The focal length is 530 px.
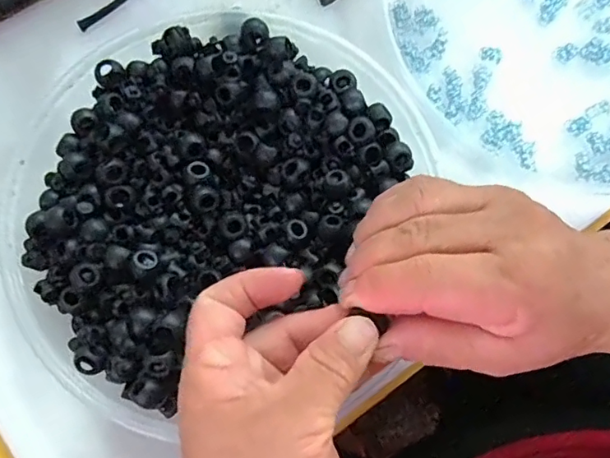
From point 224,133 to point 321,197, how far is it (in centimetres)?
6.7

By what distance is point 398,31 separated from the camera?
351 mm

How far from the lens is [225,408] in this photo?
0.603ft

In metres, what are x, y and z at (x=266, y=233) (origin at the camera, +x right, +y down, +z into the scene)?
(-0.021, 0.003, 0.290)

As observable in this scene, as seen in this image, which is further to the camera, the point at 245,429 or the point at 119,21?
the point at 119,21

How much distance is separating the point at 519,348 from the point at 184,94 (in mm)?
221

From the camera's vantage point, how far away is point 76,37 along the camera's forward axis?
1.167ft

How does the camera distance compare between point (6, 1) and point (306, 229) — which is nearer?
point (306, 229)

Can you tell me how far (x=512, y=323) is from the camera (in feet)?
0.61

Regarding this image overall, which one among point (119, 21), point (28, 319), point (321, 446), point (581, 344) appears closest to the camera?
point (321, 446)

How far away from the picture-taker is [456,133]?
333 millimetres

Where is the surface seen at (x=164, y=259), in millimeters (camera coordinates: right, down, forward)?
(-74, 16, 284)

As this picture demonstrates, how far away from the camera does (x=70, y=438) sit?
0.964 feet

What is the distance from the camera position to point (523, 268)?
0.18 m

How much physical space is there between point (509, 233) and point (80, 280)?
206 mm

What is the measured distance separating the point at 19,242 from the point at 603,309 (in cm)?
27.6

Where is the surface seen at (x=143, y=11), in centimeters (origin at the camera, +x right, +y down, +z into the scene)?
(-10.5, -14.2, 36.0)

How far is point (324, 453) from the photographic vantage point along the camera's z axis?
6.91 inches

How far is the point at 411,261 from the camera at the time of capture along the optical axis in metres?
0.19

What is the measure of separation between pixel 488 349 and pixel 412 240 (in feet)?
0.17

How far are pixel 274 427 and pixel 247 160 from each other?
16.9 centimetres

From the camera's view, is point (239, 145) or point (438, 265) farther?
point (239, 145)

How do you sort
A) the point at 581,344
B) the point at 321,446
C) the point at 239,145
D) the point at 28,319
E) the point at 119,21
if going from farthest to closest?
the point at 119,21 > the point at 239,145 > the point at 28,319 > the point at 581,344 > the point at 321,446
